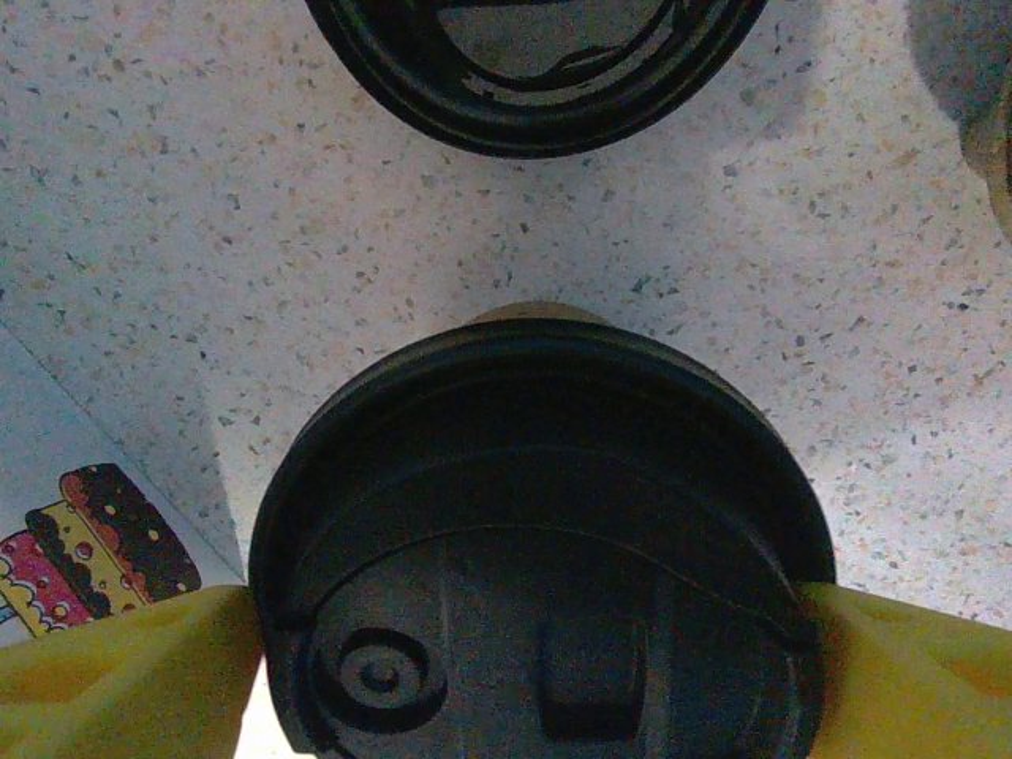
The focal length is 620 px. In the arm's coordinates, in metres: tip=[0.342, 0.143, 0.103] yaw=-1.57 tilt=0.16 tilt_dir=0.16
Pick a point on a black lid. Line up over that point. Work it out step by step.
Black lid: pixel (535, 541)
Going straight down, the gripper lands at: (517, 615)
Gap right in the picture ≈ 0.003 m
Gap up in the picture ≈ 0.021 m
Picture right, in the arm's axes = (cos(yaw), sin(yaw)) = (cos(-1.57), sin(-1.57)) = (0.001, -1.000)
Picture up, in the arm's axes = (-sin(yaw), cos(yaw)) = (1.000, 0.001)
Move = gap right × picture right + gap up × picture up = 0.003 × (0.001, -1.000) + 0.021 × (1.000, 0.001) = (0.021, -0.003) m
New position = tip + move = (0.342, 0.143) + (0.021, -0.003) = (0.363, 0.140) m
Distance to move = √(0.021² + (-0.003)²) = 0.021 m
Lined up already (within 0.02 m)? 0.021 ≥ 0.02, so no
